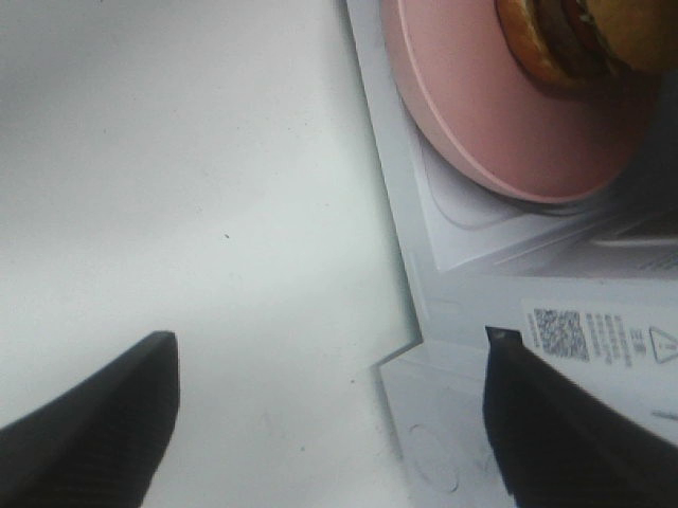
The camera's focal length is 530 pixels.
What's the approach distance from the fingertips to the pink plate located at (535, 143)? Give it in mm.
about 182mm
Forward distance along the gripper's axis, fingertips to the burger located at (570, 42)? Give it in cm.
about 18.2cm
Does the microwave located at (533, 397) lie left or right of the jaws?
right
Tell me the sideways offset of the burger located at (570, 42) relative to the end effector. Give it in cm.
12.0cm to the right
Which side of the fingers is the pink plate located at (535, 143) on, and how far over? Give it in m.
0.109m to the right
